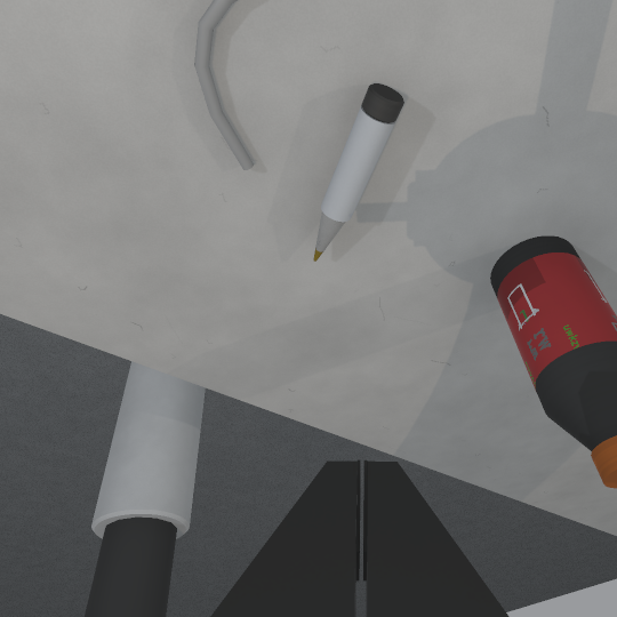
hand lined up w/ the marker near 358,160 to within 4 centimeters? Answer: Yes
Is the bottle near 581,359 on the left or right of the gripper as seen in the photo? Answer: Right
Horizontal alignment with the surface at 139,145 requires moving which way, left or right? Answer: Left
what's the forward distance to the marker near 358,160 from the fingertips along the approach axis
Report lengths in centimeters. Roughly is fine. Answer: 15 centimeters
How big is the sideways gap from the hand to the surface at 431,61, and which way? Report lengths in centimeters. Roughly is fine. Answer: 3 centimeters right
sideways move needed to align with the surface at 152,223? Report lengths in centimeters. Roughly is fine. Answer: 11 centimeters left
